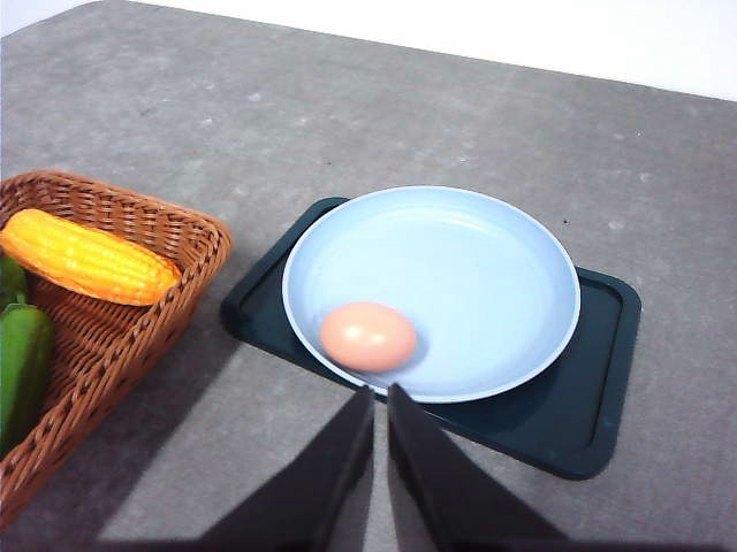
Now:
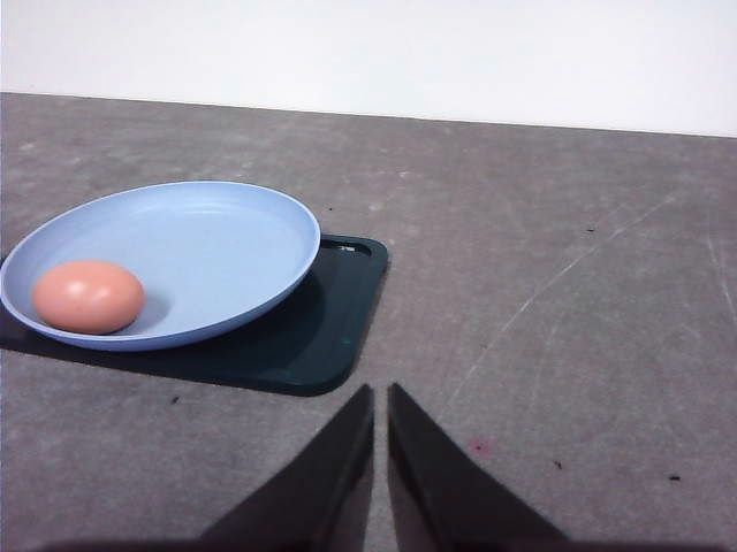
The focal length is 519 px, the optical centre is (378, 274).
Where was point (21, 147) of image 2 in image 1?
[249, 97]
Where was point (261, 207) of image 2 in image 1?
[504, 226]
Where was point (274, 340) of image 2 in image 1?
[530, 403]
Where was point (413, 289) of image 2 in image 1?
[669, 355]
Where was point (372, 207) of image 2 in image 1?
[612, 225]
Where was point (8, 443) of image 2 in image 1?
hidden
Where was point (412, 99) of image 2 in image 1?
[655, 65]
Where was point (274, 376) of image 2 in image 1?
[537, 452]
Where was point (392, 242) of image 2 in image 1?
[639, 281]
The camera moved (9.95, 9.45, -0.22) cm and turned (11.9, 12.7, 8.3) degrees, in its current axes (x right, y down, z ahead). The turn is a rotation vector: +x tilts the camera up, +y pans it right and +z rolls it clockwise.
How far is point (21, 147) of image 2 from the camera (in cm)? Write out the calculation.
Same point in image 1: (249, 97)
Lens distortion: small
With the camera's turn undone = (249, 97) rotated by (-11.9, -12.7, -8.3) degrees = (109, 230)
Disparity in x = 109 - 21 = 88 px
Pixels from centre = 109 - 378 = -269 px
Depth = (focal length * move right - pixels from centre * move ahead) / disparity = (519 * 9.95 - (-269) * (-0.22)) / 88 = (5164.05 - 59.18) / 88 = 5104.87 / 88 = 58.0 cm
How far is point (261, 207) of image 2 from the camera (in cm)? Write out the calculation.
Same point in image 1: (504, 226)
Lens distortion: small
With the camera's turn undone = (504, 226) rotated by (-11.9, -12.7, -8.3) degrees = (386, 325)
Disparity in x = 386 - 261 = 125 px
Pixels from centre = 386 - 378 = 8 px
Depth = (focal length * move right - pixels from centre * move ahead) / disparity = (519 * 9.95 - 8 * (-0.22)) / 125 = (5164.05 - (-1.76)) / 125 = 5165.81 / 125 = 41.3 cm
